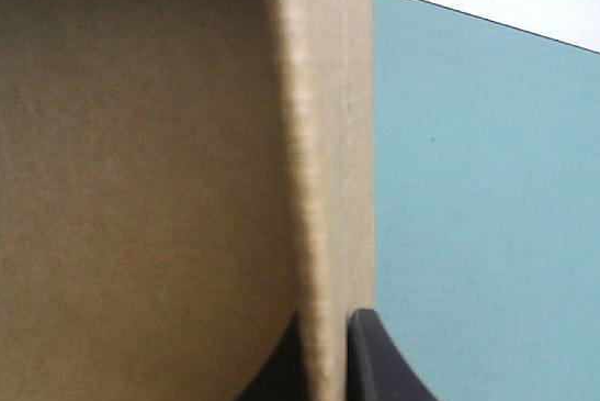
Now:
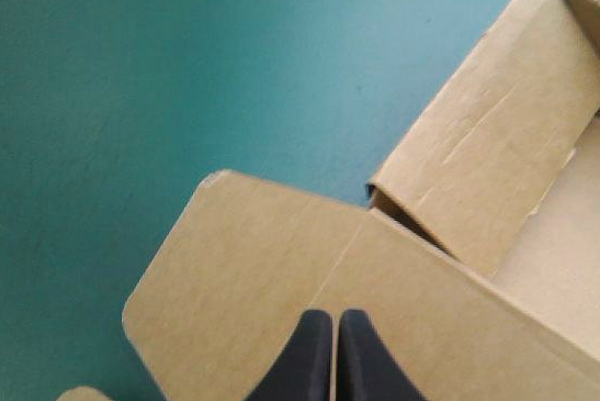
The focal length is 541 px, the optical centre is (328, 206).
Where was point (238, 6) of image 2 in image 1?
hidden
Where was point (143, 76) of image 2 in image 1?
hidden
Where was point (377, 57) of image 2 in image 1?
[386, 175]
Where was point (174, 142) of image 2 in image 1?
hidden
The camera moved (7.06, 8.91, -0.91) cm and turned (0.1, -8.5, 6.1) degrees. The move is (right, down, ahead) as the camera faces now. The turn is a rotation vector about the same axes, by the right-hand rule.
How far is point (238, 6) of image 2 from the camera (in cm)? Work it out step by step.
In image 1: hidden, so can't triangulate
Estimated depth ≈ 47.6 cm
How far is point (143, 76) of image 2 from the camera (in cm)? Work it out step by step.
In image 1: hidden, so can't triangulate
Estimated depth ≈ 45.6 cm
